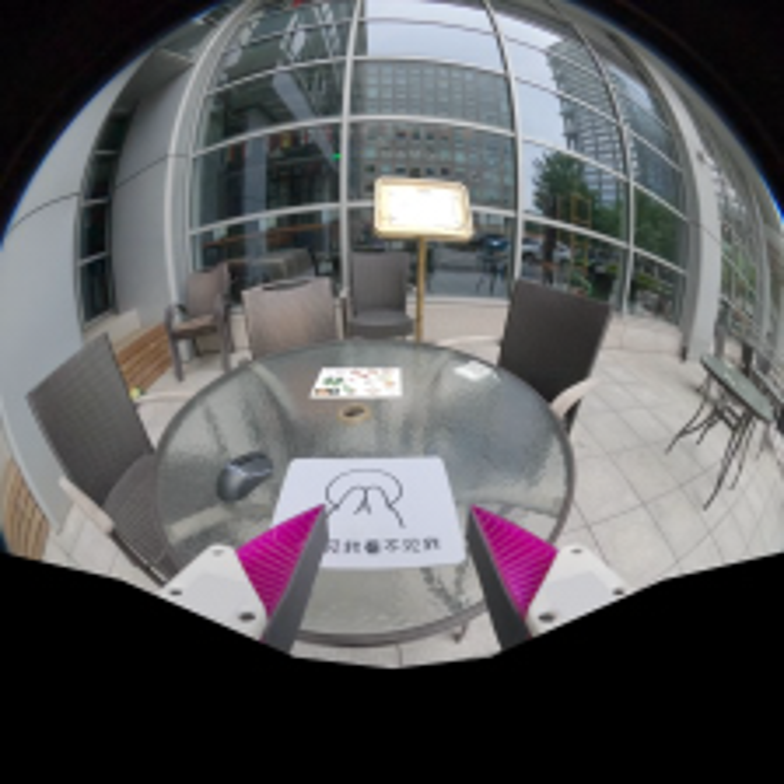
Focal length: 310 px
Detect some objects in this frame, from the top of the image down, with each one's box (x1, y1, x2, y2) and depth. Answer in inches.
gold sign stand: [374, 178, 472, 343]; 45.7 in
brown wicker chair: [346, 252, 413, 340]; 107.4 in
brown wicker chair: [164, 262, 231, 382]; 102.4 in
brown wicker chair: [242, 276, 336, 357]; 60.1 in
brown wicker chair: [438, 280, 609, 430]; 48.8 in
wooden bench: [112, 326, 172, 388]; 89.2 in
black metal table: [158, 340, 574, 644]; 21.8 in
small white card: [312, 368, 402, 399]; 30.5 in
black computer mouse: [217, 452, 273, 500]; 17.2 in
small white card: [273, 458, 466, 570]; 16.5 in

